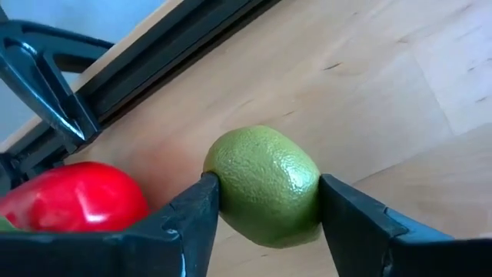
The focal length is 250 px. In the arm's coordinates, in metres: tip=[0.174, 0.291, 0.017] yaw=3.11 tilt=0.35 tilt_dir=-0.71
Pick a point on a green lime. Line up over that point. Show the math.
Green lime: pixel (265, 188)
Spot straight below the gripper: (271, 184)
Error right in the picture ≈ 0.001 m
Error up in the picture ≈ 0.002 m
Picture right, in the arm's axes = (cos(yaw), sin(yaw)) = (cos(3.11), sin(3.11)) = (-1.000, 0.032)
Picture up, in the arm's axes = (-sin(yaw), cos(yaw)) = (-0.032, -1.000)
Move = error right × picture right + error up × picture up = 0.001 × (-1.000, 0.032) + 0.002 × (-0.032, -1.000) = (-0.001, -0.002) m
Goal = tip + move = (0.174, 0.291) + (-0.001, -0.002) = (0.173, 0.289) m
Distance to move = √((-0.001)² + (-0.002)²) = 0.002 m
Already lined up (within 0.02 m)? 0.002 < 0.02, so yes
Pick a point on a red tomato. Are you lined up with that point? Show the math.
Red tomato: pixel (78, 195)
Spot straight below the gripper: (271, 184)
Error right in the picture ≈ -0.085 m
Error up in the picture ≈ -0.007 m
Picture right, in the arm's axes = (cos(yaw), sin(yaw)) = (cos(3.11), sin(3.11)) = (-1.000, 0.032)
Picture up, in the arm's axes = (-sin(yaw), cos(yaw)) = (-0.032, -1.000)
Move = error right × picture right + error up × picture up = -0.085 × (-1.000, 0.032) + (-0.007) × (-0.032, -1.000) = (0.085, 0.004) m
Goal = tip + move = (0.174, 0.291) + (0.085, 0.004) = (0.259, 0.295) m
Distance to move = √(0.085² + 0.004²) = 0.085 m
Lined up (within 0.02 m)? 0.085 ≥ 0.02, so no
